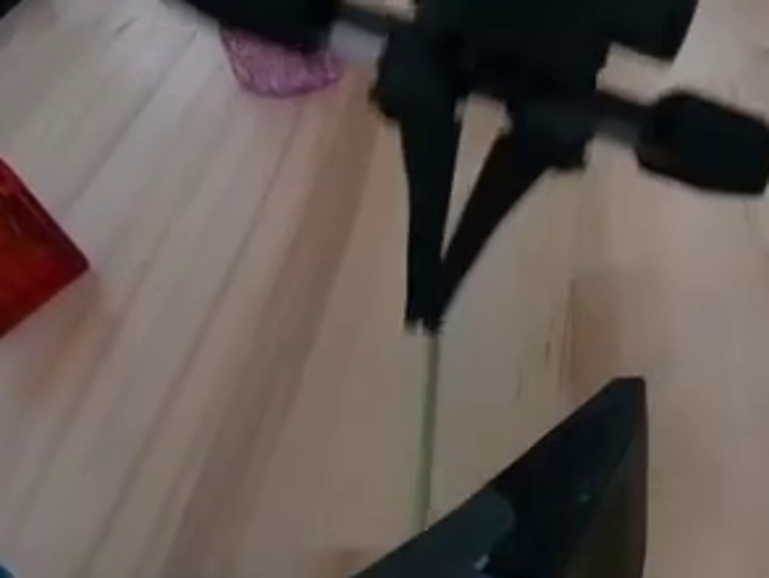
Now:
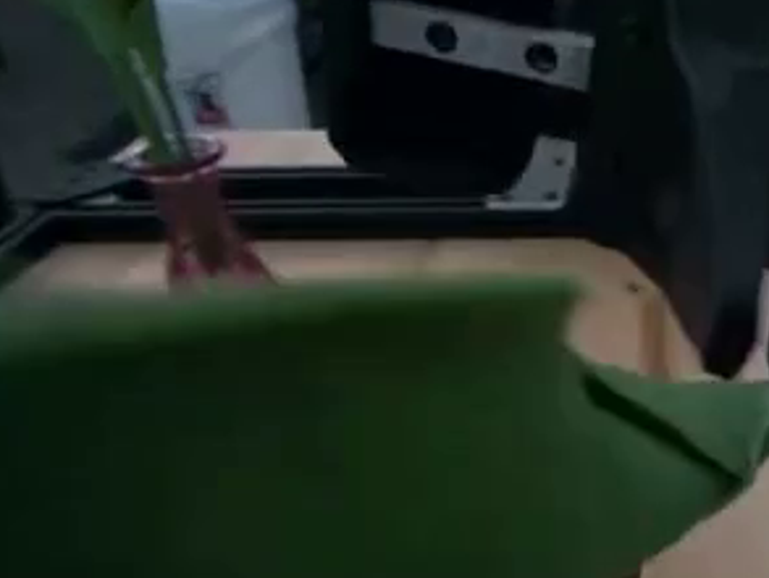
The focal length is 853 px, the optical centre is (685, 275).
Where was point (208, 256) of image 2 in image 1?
out of view
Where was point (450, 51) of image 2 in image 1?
out of view
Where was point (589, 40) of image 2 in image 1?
out of view
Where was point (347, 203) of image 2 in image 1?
out of view
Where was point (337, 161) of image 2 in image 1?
out of view
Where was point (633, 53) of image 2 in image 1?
out of view
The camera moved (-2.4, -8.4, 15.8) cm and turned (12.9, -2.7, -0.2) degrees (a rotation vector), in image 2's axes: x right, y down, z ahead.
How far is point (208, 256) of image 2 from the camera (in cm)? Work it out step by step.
Same point in image 1: out of view, so can't triangulate
Depth by eye ≈ 33.3 cm
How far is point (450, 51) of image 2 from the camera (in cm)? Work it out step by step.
Same point in image 1: out of view, so can't triangulate
Depth by eye ≈ 16.2 cm
